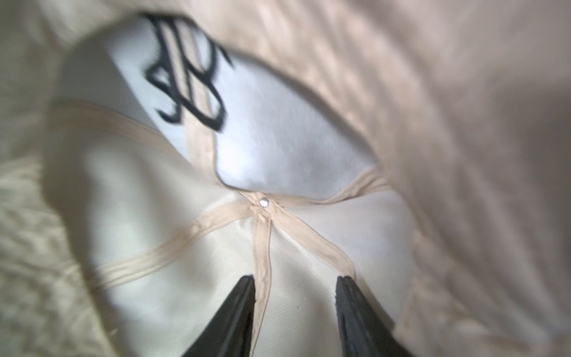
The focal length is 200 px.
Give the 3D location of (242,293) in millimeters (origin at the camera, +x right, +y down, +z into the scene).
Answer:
(-20, 45, 81)

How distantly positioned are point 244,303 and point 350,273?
94mm

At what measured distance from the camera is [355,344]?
0.073 meters

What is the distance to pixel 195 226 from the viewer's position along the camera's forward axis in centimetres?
16.9

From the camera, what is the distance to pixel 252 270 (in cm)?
16.7

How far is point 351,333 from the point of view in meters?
0.078

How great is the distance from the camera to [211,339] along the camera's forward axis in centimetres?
6.1

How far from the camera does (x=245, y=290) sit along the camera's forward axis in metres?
0.083

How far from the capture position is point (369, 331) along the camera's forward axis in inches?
2.52

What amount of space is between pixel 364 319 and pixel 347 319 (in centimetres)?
1.7

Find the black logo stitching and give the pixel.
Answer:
(185, 77)

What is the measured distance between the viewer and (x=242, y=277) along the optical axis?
88 mm

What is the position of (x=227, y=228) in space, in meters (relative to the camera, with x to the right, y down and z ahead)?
(-0.056, 0.044, 0.175)
